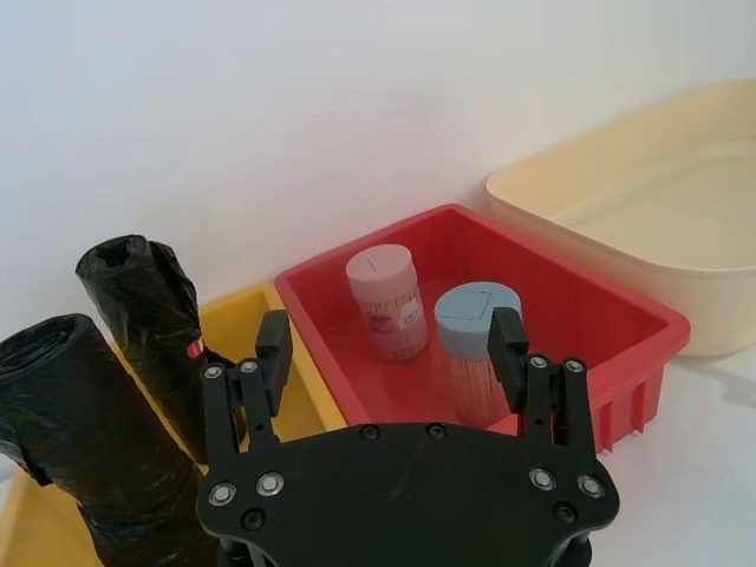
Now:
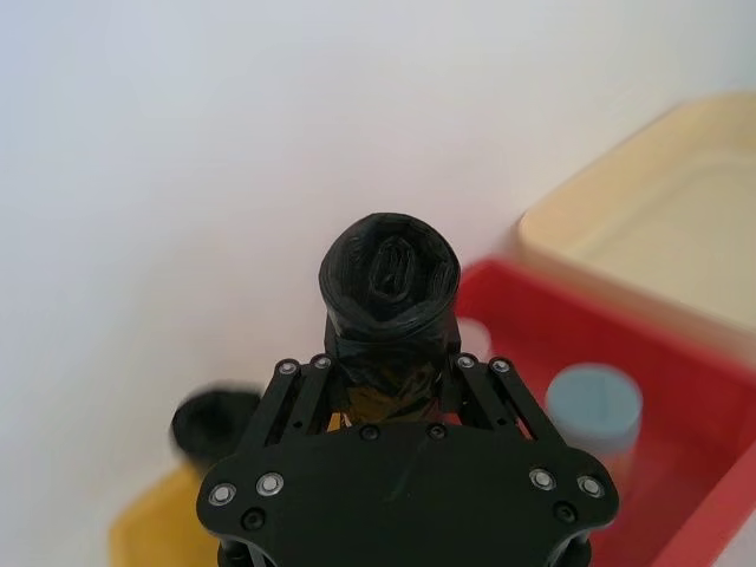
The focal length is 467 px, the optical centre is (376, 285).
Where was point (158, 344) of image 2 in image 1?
[117, 209]
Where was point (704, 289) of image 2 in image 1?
[679, 261]
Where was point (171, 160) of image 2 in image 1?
[142, 48]
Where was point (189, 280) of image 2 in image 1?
[150, 159]
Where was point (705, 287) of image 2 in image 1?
[681, 259]
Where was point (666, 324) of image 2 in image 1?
[595, 262]
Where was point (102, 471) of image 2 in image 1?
[57, 310]
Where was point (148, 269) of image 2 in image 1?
[113, 141]
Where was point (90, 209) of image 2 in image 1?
[67, 77]
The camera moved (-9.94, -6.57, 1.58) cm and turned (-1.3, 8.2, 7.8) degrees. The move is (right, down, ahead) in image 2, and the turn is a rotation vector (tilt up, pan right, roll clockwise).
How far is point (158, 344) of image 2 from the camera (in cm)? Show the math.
Same point in image 1: (117, 209)
Lens distortion: small
Corrected for the turn = (117, 209) rotated by (1.3, -8.2, -7.8) degrees = (11, 234)
Parallax in x = 11 − 158 = -147 px
Pixels from centre = 11 − 376 = -365 px
Depth = (focal length × move right − pixels from centre × move ahead) ÷ parallax = (467 × (-9.94) − (-365) × 1.58) ÷ (-147) = (-4641.98 − (-576.7)) ÷ (-147) = -4065.28 ÷ (-147) = 27.7 cm
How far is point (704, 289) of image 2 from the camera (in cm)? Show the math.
Same point in image 1: (679, 261)
Lens distortion: small
Corrected for the turn = (679, 261) rotated by (1.3, -8.2, -7.8) degrees = (586, 219)
Parallax in x = 586 − 704 = -118 px
Pixels from centre = 586 − 376 = 210 px
Depth = (focal length × move right − pixels from centre × move ahead) ÷ parallax = (467 × (-9.94) − 210 × 1.58) ÷ (-118) = (-4641.98 − 331.8) ÷ (-118) = -4973.78 ÷ (-118) = 42.2 cm
